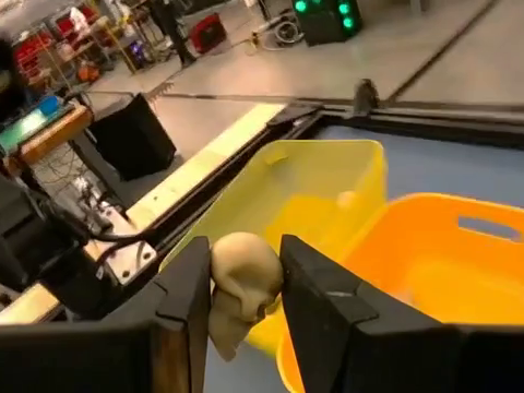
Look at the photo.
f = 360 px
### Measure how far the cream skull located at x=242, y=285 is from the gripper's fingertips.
0.016 m

